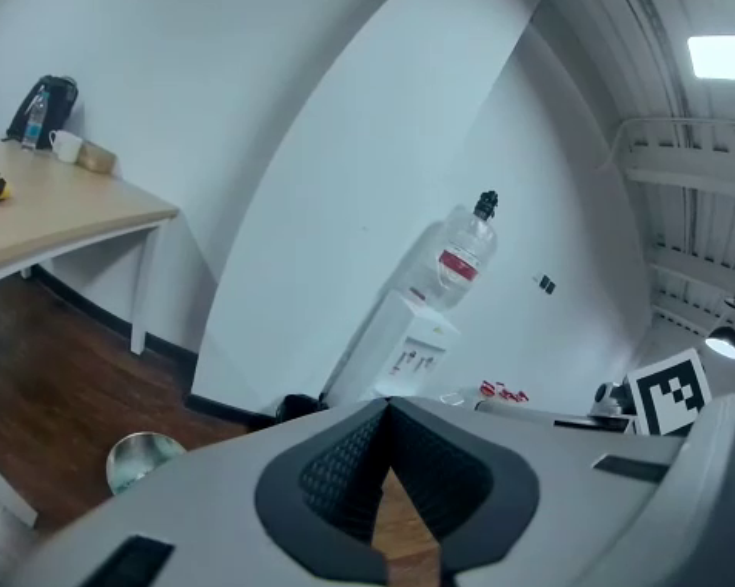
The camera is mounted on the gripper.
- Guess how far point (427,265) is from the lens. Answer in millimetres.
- It's about 981 mm away.
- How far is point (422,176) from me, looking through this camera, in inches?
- It's 29.6 in away.
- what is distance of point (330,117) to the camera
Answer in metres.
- I'd say 0.611 m.
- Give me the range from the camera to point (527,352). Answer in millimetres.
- Close to 1697 mm.
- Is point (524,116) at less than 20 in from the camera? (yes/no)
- No.
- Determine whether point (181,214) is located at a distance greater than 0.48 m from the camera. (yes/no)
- Yes.
